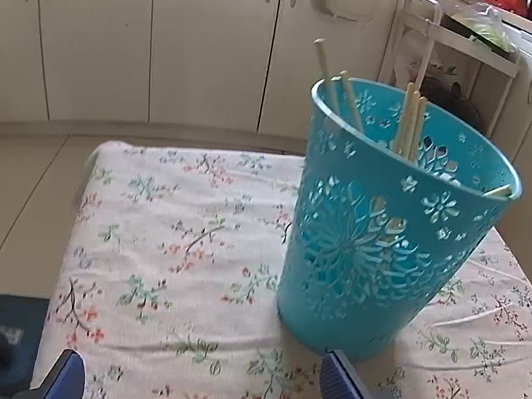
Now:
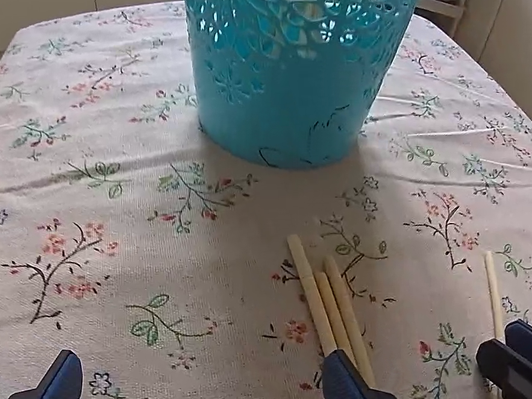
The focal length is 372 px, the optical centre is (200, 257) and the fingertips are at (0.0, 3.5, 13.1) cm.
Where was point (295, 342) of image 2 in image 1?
out of view
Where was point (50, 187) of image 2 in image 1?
[159, 353]
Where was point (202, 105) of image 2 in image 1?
[283, 297]
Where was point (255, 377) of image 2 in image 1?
out of view
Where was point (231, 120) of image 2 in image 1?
[311, 325]
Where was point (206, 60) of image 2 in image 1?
[304, 281]
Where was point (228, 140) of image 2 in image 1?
[303, 334]
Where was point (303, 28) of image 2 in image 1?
[387, 290]
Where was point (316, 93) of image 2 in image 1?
[380, 323]
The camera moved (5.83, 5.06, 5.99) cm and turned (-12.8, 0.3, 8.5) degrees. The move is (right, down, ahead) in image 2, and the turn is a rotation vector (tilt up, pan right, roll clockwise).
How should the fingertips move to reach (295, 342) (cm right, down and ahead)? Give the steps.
Match in image 1: out of view, so can't triangulate
Depth ≈ 14.3 cm
Right of the camera ≈ 3.8 cm
Down from the camera ≈ 3.4 cm
Offset = (right, down, depth) - fingertips = (3.8, 3.4, 14.3) - (0.0, 3.5, 13.1) = (3.8, -0.1, 1.2) cm
Would the fingertips close on that exact spot? maybe
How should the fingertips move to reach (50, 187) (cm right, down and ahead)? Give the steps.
Match in image 1: (159, 353)
Lens distortion: too large to triangulate
Depth ≈ 18.6 cm
Right of the camera ≈ -8.1 cm
Down from the camera ≈ -3.8 cm
Offset = (right, down, depth) - fingertips = (-8.1, -3.8, 18.6) - (0.0, 3.5, 13.1) = (-8.1, -7.3, 5.5) cm
Would the fingertips close on that exact spot? no
